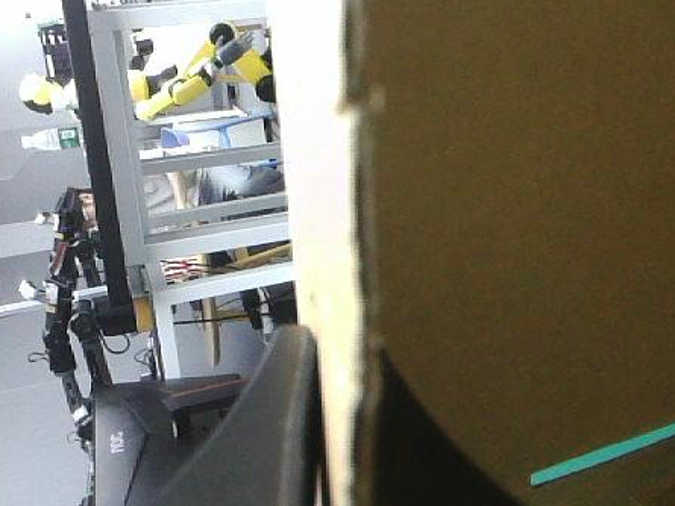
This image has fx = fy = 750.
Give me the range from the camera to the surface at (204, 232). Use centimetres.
217.8
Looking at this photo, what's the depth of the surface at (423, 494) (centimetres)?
7.4
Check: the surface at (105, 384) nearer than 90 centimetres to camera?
no
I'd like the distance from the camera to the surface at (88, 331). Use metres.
2.089
